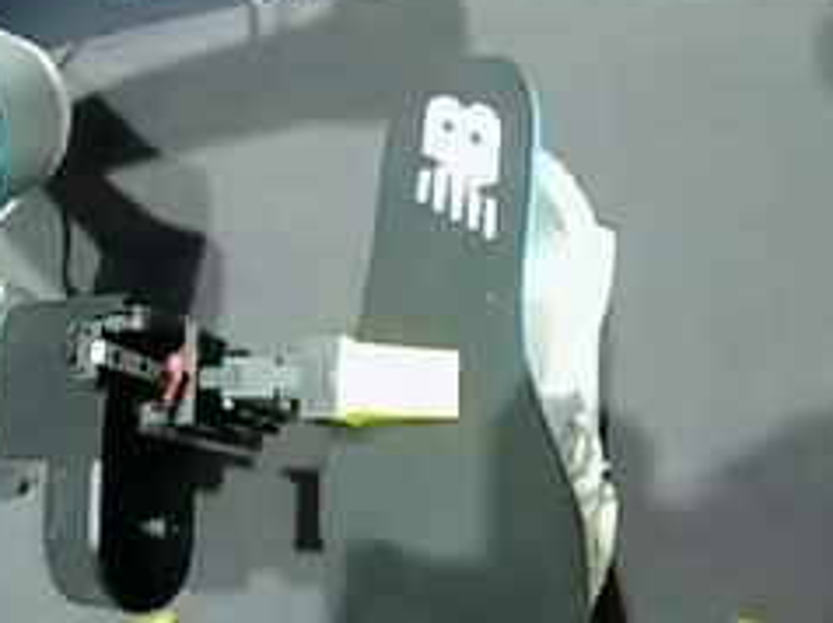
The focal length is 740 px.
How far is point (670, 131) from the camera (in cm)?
50.0
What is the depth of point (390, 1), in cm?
57.0
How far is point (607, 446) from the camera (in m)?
0.458
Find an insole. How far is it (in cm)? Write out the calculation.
Position in the image: (449, 519)
Endpoints: (339, 443), (544, 421)
Span in the image = √((544 - 339)² + (443 - 421)²) = 206 px
Physical span ≈ 7.1 cm
Depth = focal length × physical span / span in the image = 740 × 7.1 / 206 = 25.5 cm
